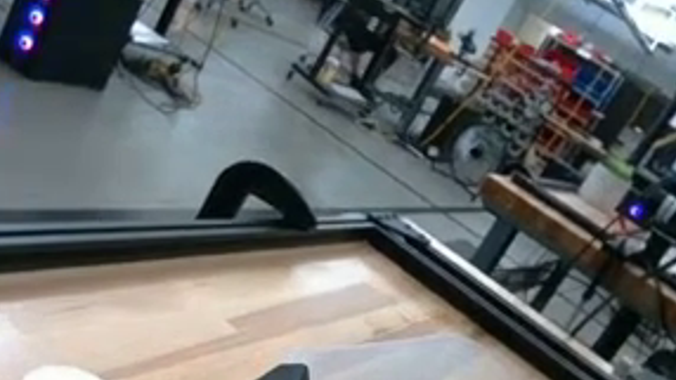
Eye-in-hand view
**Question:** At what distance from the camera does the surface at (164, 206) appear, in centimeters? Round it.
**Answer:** 295 cm

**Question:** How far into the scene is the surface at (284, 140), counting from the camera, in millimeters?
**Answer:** 4398 mm

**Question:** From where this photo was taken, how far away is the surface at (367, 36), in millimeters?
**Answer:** 4924 mm

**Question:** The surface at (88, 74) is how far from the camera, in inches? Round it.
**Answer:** 143 in

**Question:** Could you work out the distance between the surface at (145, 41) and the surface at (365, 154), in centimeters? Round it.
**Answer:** 149 cm

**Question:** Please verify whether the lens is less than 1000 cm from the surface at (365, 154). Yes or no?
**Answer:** yes

